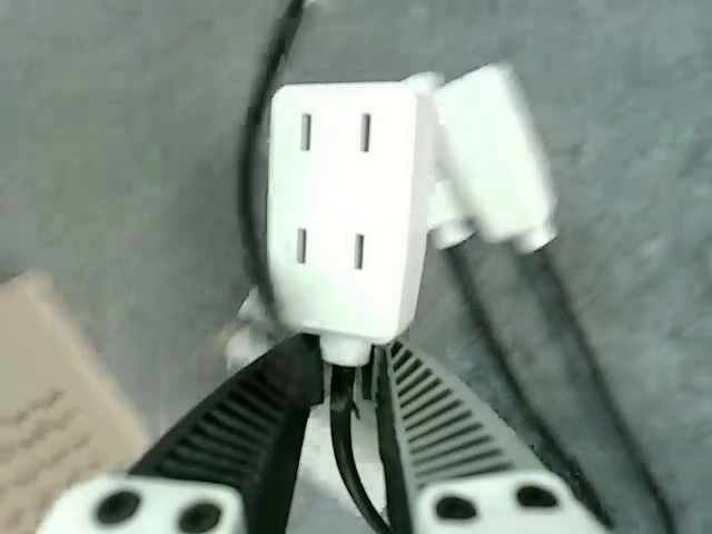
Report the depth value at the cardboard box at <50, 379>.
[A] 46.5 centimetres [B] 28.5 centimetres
[B] 28.5 centimetres
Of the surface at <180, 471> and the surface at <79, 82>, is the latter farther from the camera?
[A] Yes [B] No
[A] Yes
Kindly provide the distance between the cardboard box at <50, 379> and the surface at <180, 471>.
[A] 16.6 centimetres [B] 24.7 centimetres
[B] 24.7 centimetres
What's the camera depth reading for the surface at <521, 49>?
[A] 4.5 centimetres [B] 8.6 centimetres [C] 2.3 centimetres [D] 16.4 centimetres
[D] 16.4 centimetres
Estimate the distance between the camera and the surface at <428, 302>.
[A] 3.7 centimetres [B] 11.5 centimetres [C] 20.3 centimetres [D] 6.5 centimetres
[C] 20.3 centimetres
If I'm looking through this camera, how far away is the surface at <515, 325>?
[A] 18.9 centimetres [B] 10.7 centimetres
[A] 18.9 centimetres
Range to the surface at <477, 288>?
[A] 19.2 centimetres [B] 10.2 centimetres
[A] 19.2 centimetres
